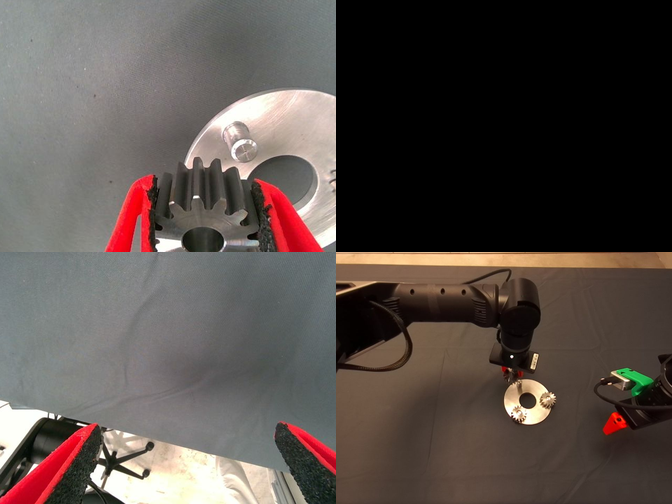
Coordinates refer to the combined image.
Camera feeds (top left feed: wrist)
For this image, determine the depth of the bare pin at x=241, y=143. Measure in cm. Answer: 12.6
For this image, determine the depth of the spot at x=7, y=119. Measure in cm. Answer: 15.9
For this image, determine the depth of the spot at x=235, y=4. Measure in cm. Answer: 12.9
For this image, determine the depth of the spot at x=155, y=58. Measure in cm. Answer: 14.1
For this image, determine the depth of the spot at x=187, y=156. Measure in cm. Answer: 16.0
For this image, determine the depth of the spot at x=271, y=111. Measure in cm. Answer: 14.3
